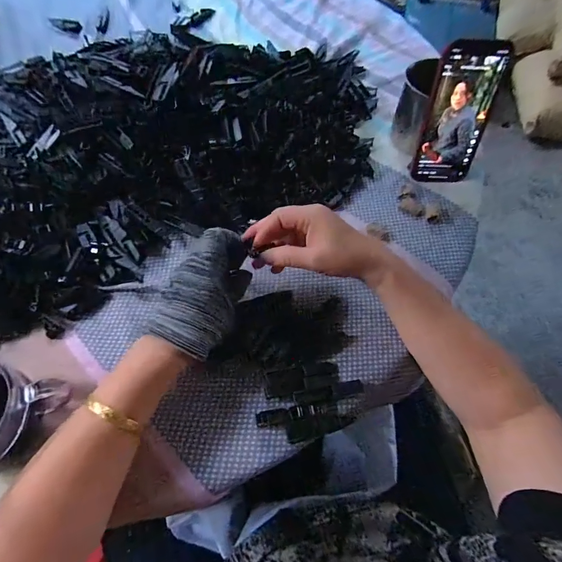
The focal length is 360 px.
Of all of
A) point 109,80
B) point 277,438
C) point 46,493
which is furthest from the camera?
point 109,80

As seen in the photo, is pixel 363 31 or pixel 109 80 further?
pixel 363 31

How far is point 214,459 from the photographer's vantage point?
0.316 m

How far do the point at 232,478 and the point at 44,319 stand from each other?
242 mm

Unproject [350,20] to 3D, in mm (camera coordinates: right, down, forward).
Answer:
(132, -494, 683)

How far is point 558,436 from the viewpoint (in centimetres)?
31.2

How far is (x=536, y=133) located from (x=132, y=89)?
6.696 feet

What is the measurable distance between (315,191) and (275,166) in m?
0.059

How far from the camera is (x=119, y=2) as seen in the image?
27.64 inches

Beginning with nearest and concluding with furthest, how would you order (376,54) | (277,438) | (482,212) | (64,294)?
(277,438) < (64,294) < (376,54) < (482,212)

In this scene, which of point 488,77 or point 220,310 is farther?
point 488,77

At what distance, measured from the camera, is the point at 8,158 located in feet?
1.436

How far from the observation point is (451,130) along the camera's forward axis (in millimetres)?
450

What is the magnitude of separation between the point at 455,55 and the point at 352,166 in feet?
0.520

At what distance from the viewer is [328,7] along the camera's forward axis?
0.709m

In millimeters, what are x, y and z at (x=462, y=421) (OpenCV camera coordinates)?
(181, 140, 358)

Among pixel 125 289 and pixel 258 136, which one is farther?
pixel 258 136

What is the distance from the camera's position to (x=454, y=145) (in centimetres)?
46.4

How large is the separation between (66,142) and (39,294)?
20.2cm

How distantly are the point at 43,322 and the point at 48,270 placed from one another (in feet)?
0.176

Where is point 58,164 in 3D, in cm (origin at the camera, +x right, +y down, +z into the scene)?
(-26.5, -13.9, 42.8)

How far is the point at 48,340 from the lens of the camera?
0.362 meters

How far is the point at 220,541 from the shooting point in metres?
0.450
